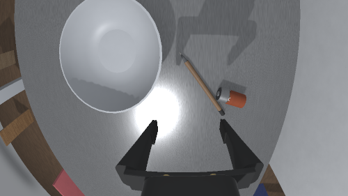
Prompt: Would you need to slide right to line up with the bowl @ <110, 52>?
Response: no

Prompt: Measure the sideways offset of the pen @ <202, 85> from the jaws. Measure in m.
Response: Just about 0.025 m right.

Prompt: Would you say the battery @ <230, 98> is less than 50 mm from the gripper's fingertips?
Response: no

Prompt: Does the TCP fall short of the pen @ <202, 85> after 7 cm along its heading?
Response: yes

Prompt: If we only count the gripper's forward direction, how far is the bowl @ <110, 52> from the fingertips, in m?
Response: 0.091 m or so.

